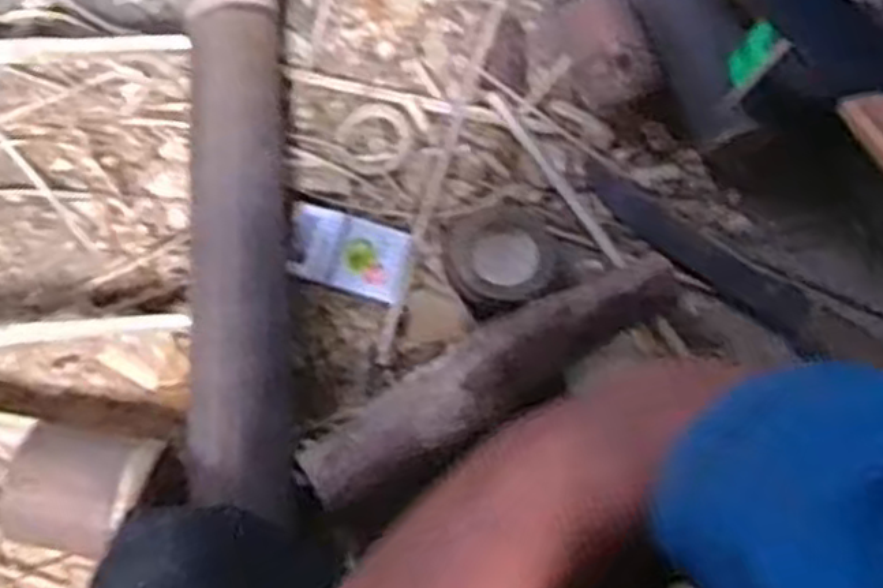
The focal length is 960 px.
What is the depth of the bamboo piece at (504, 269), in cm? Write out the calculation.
Opposite edges: (451, 285), (556, 239)
Real span: about 8.6 cm
Apparent span = sqrt((556 - 451)^2 + (285 - 239)^2) = 115 px
Depth = focal length * real span / apparent span = 960 * 8.6 / 115 = 71.8 cm
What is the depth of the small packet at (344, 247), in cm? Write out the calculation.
Opposite edges: (291, 236), (409, 273)
Real span: about 9.4 cm
Apparent span = sqrt((409 - 291)^2 + (273 - 236)^2) = 124 px
Depth = focal length * real span / apparent span = 960 * 9.4 / 124 = 72.8 cm
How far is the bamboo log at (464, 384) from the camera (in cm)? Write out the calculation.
Opposite edges: (314, 497), (664, 263)
Real span: about 29.9 cm
Apparent span = sqrt((664 - 314)^2 + (497 - 263)^2) = 421 px
Depth = focal length * real span / apparent span = 960 * 29.9 / 421 = 68.2 cm
